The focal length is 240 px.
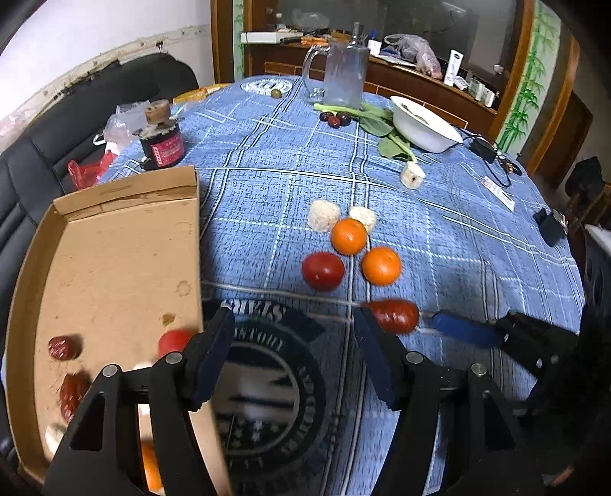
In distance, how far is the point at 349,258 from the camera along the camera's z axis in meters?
0.20

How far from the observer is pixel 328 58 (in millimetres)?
321

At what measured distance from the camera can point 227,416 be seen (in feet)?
0.41

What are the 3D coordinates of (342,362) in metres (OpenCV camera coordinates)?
(0.034, 0.080, 0.153)

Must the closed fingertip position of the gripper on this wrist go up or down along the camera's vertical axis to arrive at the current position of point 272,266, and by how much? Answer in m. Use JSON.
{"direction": "up", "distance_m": 0.021}

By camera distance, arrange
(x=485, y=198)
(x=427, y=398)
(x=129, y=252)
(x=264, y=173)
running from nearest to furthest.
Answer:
(x=427, y=398), (x=129, y=252), (x=264, y=173), (x=485, y=198)

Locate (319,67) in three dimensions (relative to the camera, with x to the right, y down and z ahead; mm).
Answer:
(110, -789, 787)

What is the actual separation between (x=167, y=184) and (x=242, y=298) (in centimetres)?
14.4

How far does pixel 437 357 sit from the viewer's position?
15.3cm

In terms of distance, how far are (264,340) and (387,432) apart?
0.12 m

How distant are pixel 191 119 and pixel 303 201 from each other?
27.0 centimetres

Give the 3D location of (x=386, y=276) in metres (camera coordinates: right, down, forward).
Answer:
(0.073, 0.021, 0.176)

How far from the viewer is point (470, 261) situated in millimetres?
202

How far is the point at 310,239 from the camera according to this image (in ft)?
0.71

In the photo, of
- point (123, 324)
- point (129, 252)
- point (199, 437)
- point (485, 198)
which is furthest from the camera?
point (485, 198)

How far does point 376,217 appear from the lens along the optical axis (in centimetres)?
23.9

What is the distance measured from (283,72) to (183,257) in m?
1.11

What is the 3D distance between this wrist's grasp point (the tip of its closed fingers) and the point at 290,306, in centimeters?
4.7

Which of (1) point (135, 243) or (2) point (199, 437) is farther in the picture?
(1) point (135, 243)

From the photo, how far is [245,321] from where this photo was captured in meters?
0.17

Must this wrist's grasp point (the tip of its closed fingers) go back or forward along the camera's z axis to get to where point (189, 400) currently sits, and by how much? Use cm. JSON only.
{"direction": "back", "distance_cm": 7.0}

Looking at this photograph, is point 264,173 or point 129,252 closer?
point 129,252

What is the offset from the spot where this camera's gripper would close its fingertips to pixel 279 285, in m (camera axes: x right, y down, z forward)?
(-0.011, -0.007, 0.056)

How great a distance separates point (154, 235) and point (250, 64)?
48.83 inches

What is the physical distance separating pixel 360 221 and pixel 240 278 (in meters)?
0.12

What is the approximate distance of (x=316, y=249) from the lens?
0.21m

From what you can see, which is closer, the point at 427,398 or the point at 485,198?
the point at 427,398
